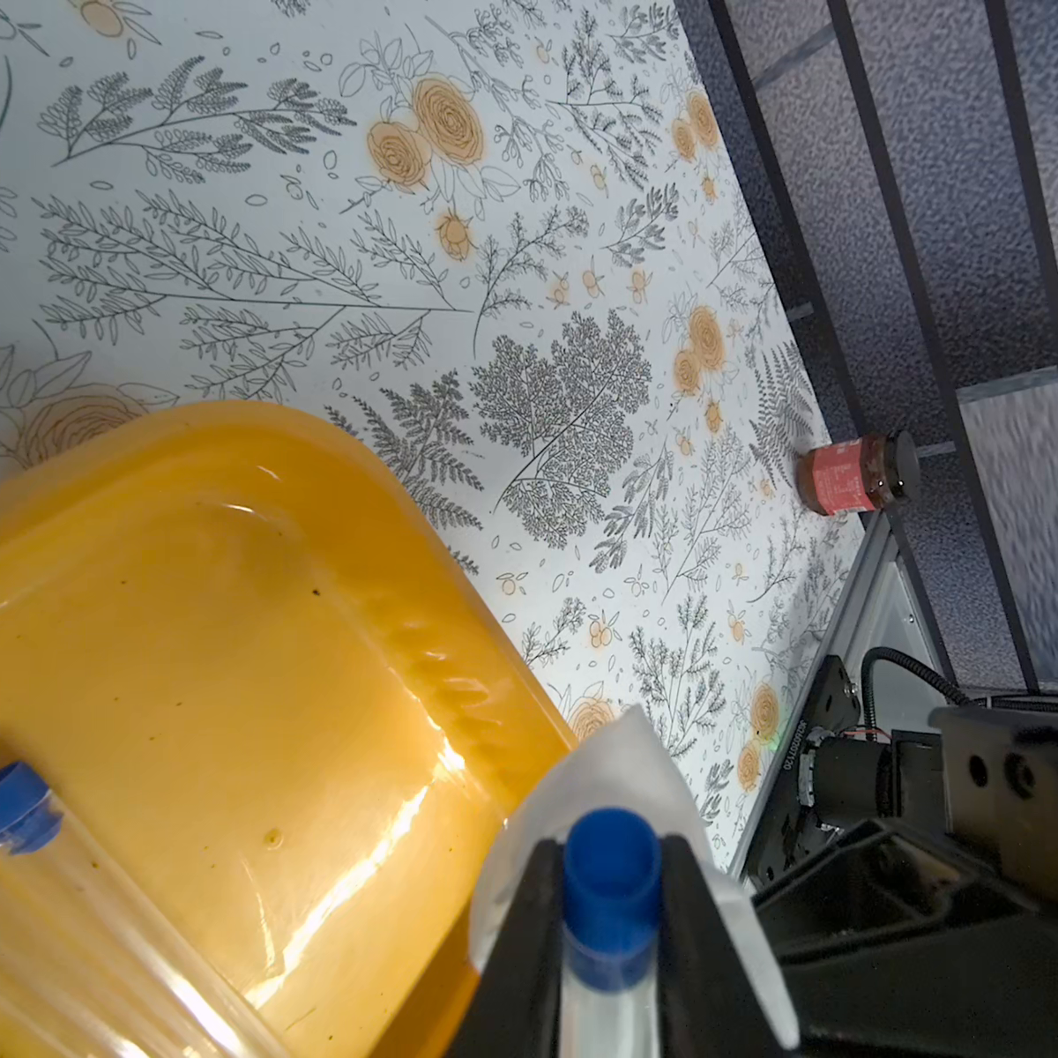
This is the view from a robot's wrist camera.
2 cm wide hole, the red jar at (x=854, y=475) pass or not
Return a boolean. false
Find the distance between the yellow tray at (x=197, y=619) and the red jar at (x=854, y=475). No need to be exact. approx. 44 cm
